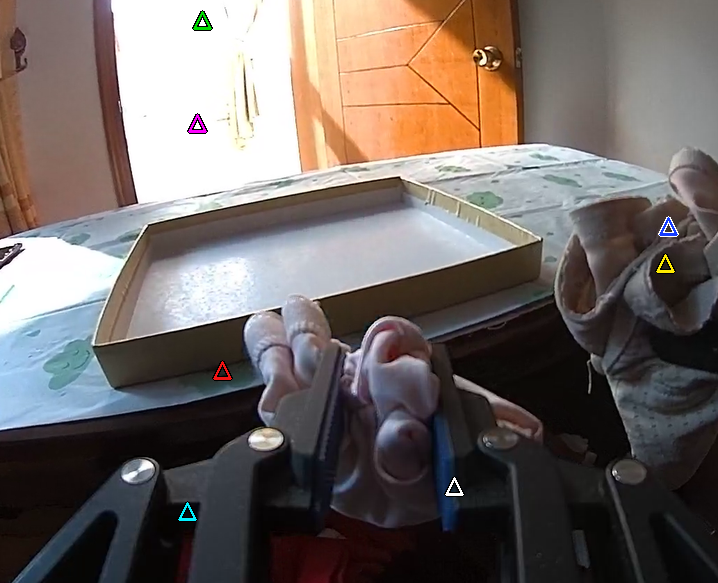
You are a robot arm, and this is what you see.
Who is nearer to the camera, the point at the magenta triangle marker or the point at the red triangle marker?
The point at the red triangle marker, it seems.
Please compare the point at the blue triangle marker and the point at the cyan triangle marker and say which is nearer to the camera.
Should be the point at the cyan triangle marker.
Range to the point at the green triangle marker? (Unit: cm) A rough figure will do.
The camera is 238 cm from the point at the green triangle marker.
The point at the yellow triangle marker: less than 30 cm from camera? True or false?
true
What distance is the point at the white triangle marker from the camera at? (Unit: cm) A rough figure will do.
Looks like 7 cm.
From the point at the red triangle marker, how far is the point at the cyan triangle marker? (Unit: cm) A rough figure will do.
About 16 cm apart.
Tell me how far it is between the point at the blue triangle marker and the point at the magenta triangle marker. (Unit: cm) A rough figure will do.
About 305 cm apart.
